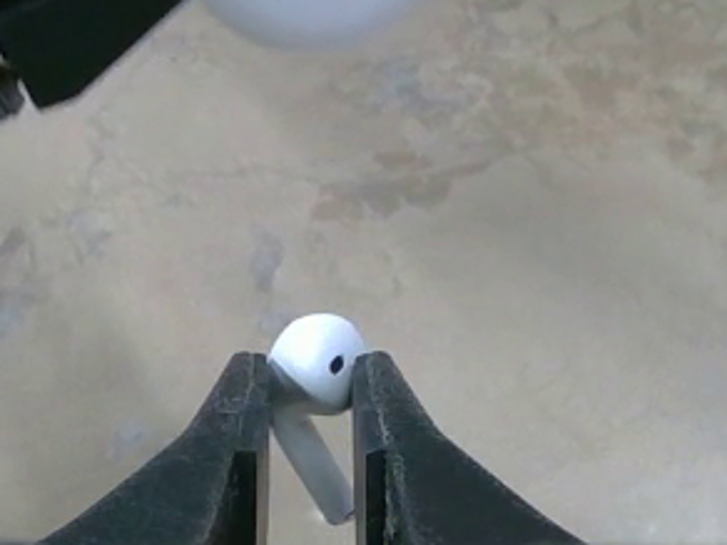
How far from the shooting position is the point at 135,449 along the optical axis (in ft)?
1.126

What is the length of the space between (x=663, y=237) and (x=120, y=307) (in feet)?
0.704

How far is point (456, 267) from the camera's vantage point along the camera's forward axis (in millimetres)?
365

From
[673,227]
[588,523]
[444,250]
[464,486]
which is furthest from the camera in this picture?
[444,250]

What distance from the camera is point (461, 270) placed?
363 millimetres

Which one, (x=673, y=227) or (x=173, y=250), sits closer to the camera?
(x=673, y=227)

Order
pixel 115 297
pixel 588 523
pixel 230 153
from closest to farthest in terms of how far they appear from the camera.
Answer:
pixel 588 523, pixel 115 297, pixel 230 153

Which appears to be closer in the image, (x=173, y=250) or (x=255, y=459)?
(x=255, y=459)

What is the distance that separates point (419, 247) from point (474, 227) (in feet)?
0.073

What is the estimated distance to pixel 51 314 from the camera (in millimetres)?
411

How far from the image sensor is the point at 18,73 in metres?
0.192

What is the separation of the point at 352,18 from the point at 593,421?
0.569ft

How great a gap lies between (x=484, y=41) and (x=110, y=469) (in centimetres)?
26.5

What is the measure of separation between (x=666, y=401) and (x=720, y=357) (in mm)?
24

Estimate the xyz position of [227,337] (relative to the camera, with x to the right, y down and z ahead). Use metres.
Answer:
(-0.052, 0.025, 0.372)

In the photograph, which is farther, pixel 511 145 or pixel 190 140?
pixel 190 140

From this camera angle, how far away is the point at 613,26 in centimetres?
45.0

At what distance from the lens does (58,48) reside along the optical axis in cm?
18.9

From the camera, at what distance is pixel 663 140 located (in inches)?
15.12

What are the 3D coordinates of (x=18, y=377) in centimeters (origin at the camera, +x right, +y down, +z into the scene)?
(-13.9, 4.2, 38.8)

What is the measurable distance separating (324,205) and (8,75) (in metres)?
0.221

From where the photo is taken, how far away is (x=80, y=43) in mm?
189

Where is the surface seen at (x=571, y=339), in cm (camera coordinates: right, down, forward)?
(6.8, 2.2, 32.7)
